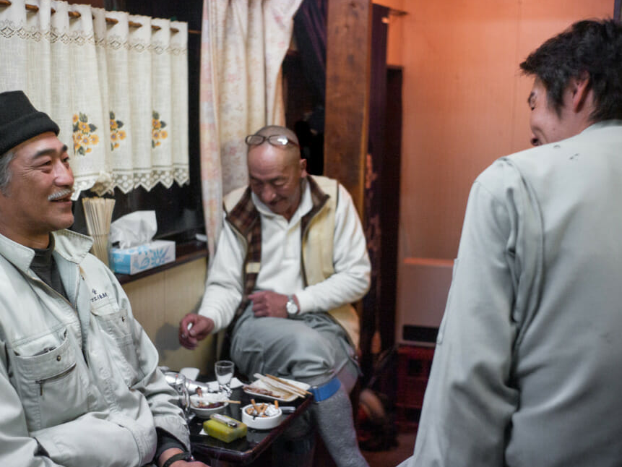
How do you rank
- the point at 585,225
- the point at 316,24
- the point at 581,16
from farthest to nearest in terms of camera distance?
1. the point at 581,16
2. the point at 316,24
3. the point at 585,225

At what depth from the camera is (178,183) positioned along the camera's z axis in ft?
9.05

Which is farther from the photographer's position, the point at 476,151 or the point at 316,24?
the point at 476,151

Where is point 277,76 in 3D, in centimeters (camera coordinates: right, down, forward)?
(-16, -73, 318)

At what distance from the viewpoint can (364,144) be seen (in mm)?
3182

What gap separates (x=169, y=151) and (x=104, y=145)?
1.33ft

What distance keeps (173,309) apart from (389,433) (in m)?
1.55

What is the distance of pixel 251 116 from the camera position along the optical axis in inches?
124

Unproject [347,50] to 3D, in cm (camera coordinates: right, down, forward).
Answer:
(17, -84, 314)

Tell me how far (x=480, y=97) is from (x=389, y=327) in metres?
1.65

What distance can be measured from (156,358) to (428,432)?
1.09m

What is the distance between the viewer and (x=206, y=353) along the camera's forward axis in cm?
305

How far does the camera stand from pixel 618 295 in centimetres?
108

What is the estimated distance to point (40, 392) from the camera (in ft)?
5.24

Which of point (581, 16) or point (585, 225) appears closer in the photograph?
point (585, 225)

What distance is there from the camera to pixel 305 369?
2.58 meters

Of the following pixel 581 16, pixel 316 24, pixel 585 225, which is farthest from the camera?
pixel 581 16

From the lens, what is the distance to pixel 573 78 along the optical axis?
1257mm

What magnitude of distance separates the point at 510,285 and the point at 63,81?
157cm

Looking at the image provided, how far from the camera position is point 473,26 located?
4492 millimetres

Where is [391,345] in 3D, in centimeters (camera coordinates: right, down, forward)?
(51, 71, 429)

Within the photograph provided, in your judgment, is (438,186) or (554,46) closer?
(554,46)

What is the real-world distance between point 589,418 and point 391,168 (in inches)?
142
